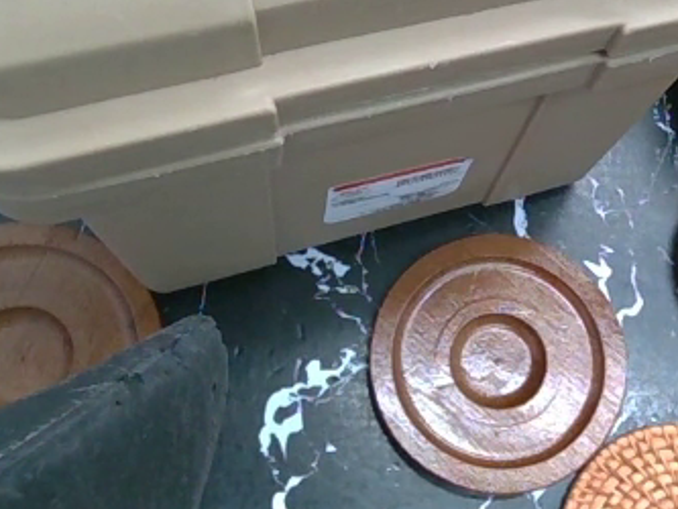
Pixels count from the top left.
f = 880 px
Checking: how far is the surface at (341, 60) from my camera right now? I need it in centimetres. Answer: 20.4 cm
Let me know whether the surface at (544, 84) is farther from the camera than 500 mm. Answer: no
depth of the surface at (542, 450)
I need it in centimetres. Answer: 35.7 cm
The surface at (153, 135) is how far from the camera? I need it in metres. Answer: 0.201 m
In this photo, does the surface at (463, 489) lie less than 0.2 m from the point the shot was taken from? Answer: no
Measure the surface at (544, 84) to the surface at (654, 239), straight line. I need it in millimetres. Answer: 188 mm
